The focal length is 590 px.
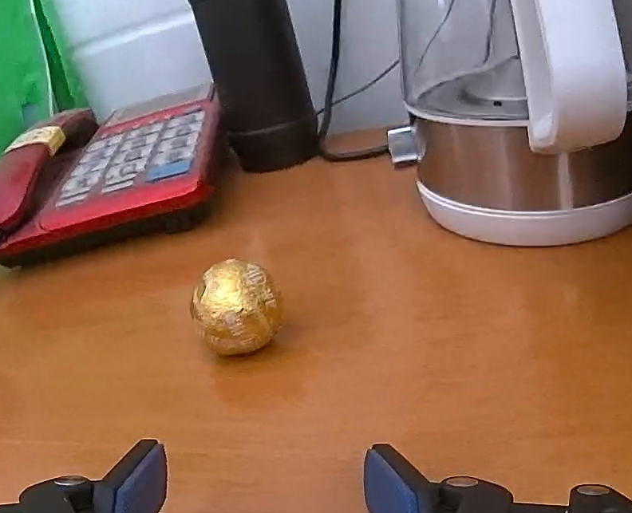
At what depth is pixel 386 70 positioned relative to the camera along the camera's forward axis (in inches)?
19.32

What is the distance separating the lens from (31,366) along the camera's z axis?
0.888ft

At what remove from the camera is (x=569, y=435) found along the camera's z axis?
167mm

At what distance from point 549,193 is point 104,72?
18.63 inches

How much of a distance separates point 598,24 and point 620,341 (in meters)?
0.11

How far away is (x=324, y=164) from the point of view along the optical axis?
0.45 m

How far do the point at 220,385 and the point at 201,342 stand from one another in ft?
0.12

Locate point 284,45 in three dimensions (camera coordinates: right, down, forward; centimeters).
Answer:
(-2.2, -15.9, 42.9)

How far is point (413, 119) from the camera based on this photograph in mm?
300

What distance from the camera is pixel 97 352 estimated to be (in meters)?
0.27

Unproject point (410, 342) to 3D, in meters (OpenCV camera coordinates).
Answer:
(0.037, 0.033, 0.226)

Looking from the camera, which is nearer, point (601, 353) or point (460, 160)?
point (601, 353)

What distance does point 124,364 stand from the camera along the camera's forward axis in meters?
0.26

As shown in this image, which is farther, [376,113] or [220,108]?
[376,113]

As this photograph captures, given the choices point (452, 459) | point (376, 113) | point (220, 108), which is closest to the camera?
point (452, 459)

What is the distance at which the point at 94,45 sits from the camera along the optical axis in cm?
55.3

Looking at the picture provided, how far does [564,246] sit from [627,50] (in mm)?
99
